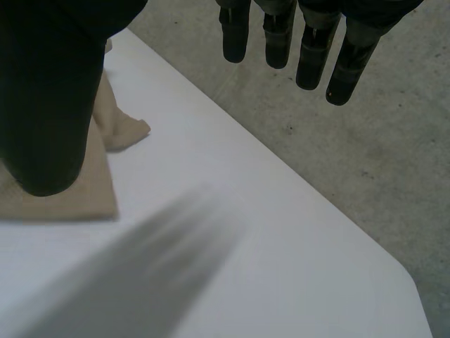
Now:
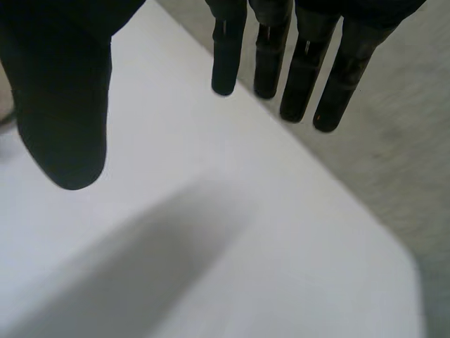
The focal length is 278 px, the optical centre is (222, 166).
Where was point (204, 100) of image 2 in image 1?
[196, 127]
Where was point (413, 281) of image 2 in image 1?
[415, 295]
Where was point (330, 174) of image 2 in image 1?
[321, 195]
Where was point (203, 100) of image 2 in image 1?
[196, 127]
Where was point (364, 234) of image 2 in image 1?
[362, 252]
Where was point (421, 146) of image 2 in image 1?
[405, 162]
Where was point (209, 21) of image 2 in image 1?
[193, 52]
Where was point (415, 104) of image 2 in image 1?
[395, 123]
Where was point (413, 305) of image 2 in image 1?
[420, 320]
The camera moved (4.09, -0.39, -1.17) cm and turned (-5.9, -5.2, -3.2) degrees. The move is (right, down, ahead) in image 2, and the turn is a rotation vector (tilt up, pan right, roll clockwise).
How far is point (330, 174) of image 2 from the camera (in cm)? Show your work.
Match in image 1: (321, 195)
Lens distortion: small
Corrected for the turn = (321, 195) rotated by (5.9, 5.2, 3.2) degrees = (349, 173)
Disparity in x = 349 - 330 = 19 px
Pixels from centre = 349 - 222 = 127 px
Depth = (focal length * move right - pixels from centre * move ahead) / disparity = (278 * 4.09 - 127 * (-1.17)) / 19 = (1137.02 - (-148.59)) / 19 = 1285.61 / 19 = 67.7 cm
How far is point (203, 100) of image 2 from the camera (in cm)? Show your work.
Match in image 1: (196, 127)
Lens distortion: small
Corrected for the turn = (196, 127) rotated by (5.9, 5.2, 3.2) degrees = (224, 97)
Disparity in x = 224 - 203 = 21 px
Pixels from centre = 224 - 222 = 2 px
Depth = (focal length * move right - pixels from centre * move ahead) / disparity = (278 * 4.09 - 2 * (-1.17)) / 21 = (1137.02 - (-2.34)) / 21 = 1139.36 / 21 = 54.3 cm
